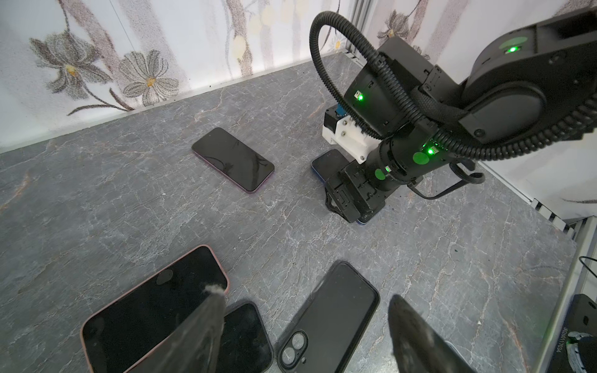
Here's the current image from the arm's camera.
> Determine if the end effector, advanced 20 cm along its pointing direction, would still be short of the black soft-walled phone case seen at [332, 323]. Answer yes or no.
no
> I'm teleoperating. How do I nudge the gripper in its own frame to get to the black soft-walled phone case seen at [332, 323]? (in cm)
3.9 right; 19.3 down; 11.0 forward
